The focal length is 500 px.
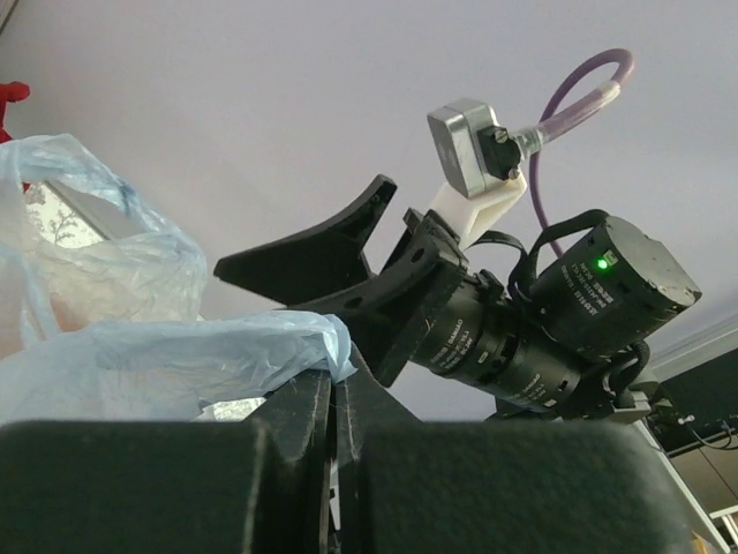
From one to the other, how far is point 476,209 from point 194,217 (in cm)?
63.8

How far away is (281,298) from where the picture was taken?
316mm

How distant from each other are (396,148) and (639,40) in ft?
1.049

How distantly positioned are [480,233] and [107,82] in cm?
67.8

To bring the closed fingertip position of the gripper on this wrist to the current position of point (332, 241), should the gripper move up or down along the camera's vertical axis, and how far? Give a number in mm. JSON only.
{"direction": "up", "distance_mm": 42}

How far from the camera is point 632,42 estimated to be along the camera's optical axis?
614 mm

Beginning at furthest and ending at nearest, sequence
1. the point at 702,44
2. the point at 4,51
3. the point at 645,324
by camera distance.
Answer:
the point at 4,51
the point at 702,44
the point at 645,324

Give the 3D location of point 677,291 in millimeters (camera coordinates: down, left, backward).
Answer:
(7, -155, -256)

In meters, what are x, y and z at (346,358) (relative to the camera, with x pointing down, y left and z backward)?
(0.019, 0.006, -0.118)

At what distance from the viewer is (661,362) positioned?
2.572 ft

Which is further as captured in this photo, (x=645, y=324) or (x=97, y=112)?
(x=97, y=112)

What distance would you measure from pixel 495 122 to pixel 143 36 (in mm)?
626

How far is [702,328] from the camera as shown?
2.546 feet

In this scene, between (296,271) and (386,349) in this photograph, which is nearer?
(386,349)

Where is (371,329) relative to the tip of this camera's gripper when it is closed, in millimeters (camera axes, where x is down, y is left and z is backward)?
(3, -11, -73)

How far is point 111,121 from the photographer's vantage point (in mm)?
729

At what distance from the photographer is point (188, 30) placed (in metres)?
0.660

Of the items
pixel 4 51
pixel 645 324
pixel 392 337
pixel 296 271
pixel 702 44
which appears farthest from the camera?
pixel 4 51

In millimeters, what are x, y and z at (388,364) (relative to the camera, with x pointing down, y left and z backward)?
(39, -8, -222)

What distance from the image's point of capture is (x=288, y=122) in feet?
2.309

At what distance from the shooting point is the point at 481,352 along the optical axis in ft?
0.884

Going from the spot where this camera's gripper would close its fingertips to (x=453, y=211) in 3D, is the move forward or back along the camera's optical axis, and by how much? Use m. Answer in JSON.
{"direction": "forward", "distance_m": 0.110}

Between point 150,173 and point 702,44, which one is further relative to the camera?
point 150,173

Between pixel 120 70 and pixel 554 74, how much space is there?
1.955 ft

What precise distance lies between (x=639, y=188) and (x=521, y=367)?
531 mm

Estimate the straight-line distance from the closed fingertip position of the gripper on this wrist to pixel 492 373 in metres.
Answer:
0.156

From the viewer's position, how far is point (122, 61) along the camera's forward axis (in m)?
0.688
